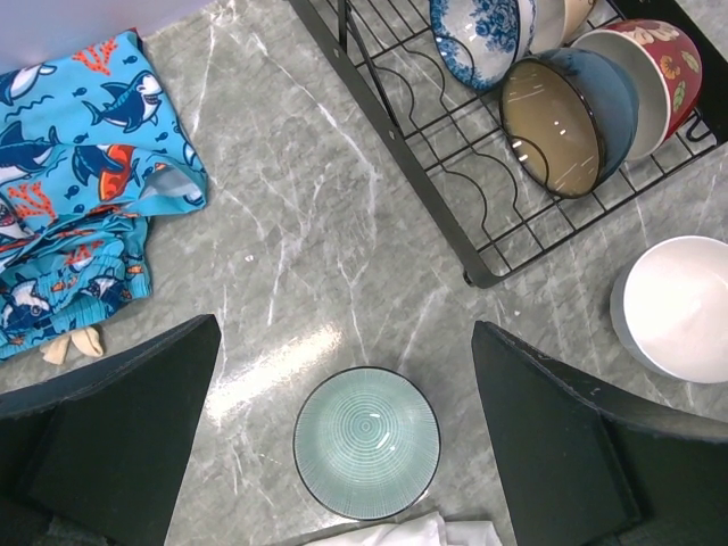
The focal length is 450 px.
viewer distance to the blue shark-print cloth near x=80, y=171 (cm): 41.1
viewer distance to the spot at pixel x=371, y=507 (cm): 33.6
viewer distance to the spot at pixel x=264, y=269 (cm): 42.4
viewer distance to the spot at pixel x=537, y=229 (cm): 42.8
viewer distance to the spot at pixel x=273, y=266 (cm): 42.4
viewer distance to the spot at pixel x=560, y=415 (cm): 8.4
